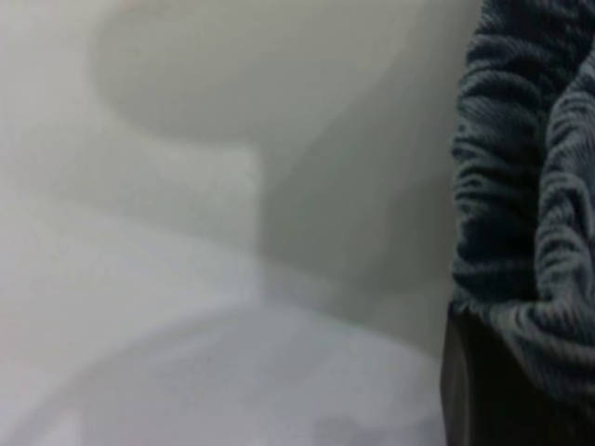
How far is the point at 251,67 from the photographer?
0.122 meters

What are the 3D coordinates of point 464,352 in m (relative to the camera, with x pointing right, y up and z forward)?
(0.029, -0.022, 0.102)

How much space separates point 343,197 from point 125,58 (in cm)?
5.5

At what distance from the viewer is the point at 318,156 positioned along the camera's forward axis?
127 millimetres

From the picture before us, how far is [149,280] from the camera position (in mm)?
128

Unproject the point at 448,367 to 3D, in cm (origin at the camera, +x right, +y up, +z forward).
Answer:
(2.5, -2.4, 10.0)

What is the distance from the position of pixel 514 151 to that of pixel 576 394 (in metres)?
0.046

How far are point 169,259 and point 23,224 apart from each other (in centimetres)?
3.1

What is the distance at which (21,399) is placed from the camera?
13.1 centimetres

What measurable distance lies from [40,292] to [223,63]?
64 mm

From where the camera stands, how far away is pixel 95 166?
122 mm

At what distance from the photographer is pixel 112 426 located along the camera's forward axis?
13.4 cm

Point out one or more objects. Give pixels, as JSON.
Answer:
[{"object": "puckered band", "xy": [531, 186]}]

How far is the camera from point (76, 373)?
131mm

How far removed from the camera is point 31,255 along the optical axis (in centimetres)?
12.5
